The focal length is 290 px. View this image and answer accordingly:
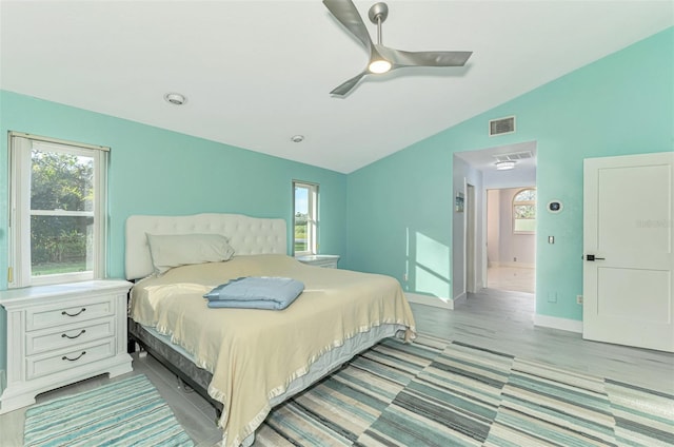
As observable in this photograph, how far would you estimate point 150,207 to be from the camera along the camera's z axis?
307cm

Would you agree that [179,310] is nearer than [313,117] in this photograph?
Yes

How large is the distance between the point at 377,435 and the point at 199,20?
2910 millimetres

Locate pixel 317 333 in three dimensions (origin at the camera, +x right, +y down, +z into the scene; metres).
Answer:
(-0.13, 0.75, 1.99)

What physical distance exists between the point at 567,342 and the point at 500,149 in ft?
8.27

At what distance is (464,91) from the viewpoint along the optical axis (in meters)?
3.44

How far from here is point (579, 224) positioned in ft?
11.4

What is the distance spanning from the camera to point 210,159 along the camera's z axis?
11.8 feet

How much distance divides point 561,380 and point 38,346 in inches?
158

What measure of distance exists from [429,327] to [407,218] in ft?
6.09

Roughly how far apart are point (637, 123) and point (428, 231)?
2.63 metres

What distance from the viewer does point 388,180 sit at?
16.6ft

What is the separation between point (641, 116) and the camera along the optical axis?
3139 mm

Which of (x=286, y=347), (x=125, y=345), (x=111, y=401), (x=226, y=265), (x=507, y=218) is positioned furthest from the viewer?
(x=507, y=218)

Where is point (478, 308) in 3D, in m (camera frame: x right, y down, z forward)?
(2.17, 1.30, 4.44)

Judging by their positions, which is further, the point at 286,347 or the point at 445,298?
the point at 445,298

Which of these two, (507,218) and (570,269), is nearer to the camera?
(570,269)

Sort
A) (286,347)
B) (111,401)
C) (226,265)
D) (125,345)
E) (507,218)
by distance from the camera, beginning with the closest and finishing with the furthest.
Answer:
(286,347) → (111,401) → (125,345) → (226,265) → (507,218)

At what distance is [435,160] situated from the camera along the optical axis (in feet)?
14.8

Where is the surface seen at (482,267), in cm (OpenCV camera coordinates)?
(298, 89, 593)

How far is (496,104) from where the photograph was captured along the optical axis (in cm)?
393

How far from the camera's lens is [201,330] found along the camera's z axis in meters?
1.76

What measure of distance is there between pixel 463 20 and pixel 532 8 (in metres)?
0.57
